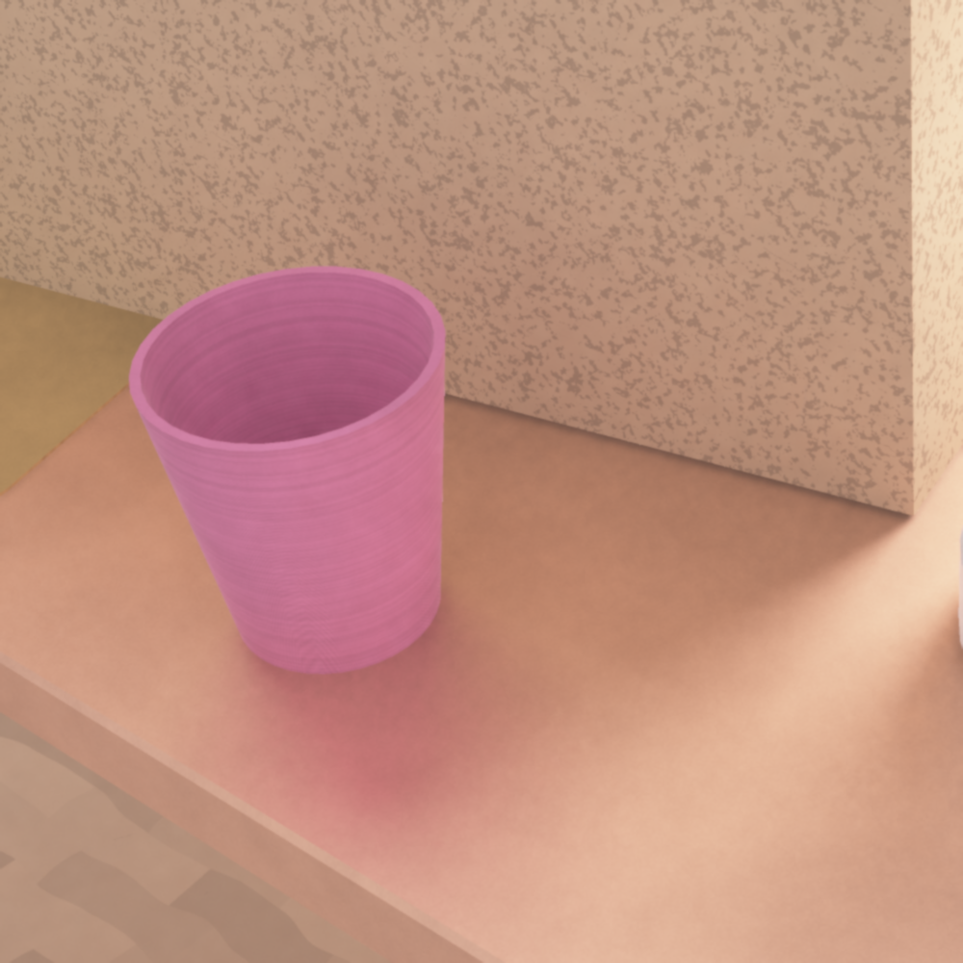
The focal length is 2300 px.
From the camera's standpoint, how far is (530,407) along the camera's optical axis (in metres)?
0.72

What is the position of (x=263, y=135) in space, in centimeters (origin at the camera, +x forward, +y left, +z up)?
(70.9, 6.7, 10.7)

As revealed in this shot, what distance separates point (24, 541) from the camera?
2.302 ft

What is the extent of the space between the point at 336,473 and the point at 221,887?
953 millimetres

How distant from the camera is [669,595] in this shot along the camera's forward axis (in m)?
0.65

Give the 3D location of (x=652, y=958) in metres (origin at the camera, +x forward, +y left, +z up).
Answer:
(0.545, -0.040, -0.113)

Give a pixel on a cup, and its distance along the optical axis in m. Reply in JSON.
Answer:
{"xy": [325, 505], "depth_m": 0.590}

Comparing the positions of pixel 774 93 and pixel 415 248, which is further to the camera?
pixel 415 248

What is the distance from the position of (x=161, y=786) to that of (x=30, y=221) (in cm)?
25.0

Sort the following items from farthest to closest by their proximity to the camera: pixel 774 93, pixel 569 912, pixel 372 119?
pixel 372 119 → pixel 774 93 → pixel 569 912

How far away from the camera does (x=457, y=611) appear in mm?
652

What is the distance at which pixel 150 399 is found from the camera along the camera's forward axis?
2.009 ft

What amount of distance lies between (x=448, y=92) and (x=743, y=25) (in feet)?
0.34

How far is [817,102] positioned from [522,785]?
192mm

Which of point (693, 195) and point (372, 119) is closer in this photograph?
point (693, 195)

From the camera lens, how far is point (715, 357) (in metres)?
0.66

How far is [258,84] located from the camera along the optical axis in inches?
27.46

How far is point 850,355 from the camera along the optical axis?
0.64 m
